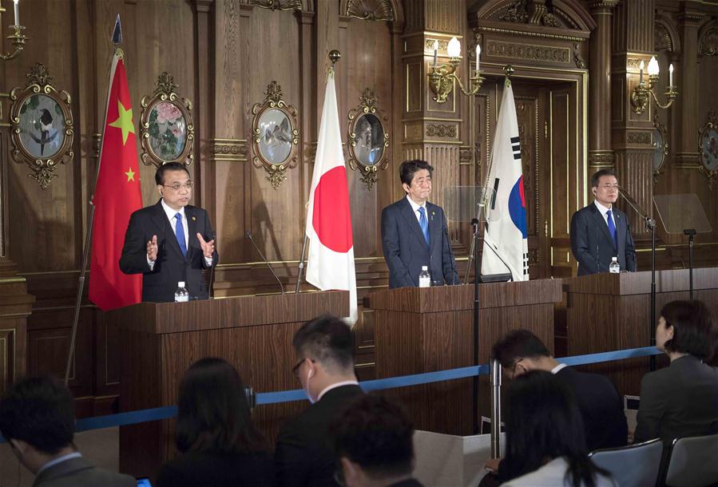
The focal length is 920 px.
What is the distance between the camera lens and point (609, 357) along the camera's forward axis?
5270 millimetres

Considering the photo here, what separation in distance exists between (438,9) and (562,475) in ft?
19.7

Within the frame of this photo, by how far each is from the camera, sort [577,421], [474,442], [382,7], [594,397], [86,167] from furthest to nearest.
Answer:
[382,7]
[86,167]
[474,442]
[594,397]
[577,421]

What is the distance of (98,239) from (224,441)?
348 cm

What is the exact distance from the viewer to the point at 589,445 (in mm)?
3529

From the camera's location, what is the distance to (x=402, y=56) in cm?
791

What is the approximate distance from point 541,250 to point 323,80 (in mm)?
3041

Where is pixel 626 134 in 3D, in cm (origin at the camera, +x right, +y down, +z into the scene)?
(265, -108, 912)

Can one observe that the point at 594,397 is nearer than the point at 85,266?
Yes

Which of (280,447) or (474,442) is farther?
(474,442)

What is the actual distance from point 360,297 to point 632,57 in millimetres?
3841

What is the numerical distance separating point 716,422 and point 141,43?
4.59m

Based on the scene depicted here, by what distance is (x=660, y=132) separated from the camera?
9719mm

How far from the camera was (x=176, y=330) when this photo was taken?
4.38m

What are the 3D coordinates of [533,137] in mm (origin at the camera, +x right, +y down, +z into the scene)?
(1728, -1046, 9117)

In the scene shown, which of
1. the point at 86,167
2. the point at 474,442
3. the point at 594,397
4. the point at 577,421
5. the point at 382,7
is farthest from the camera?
the point at 382,7

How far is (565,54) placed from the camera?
890 cm

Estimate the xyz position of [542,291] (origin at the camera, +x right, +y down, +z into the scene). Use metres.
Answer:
(1.15, 0.30, 5.80)

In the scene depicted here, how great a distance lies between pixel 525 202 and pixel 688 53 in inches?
110

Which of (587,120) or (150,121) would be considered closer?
(150,121)

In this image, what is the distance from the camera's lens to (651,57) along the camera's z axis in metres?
9.22

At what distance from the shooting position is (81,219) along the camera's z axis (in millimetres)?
6285

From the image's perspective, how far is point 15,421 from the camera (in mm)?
2533
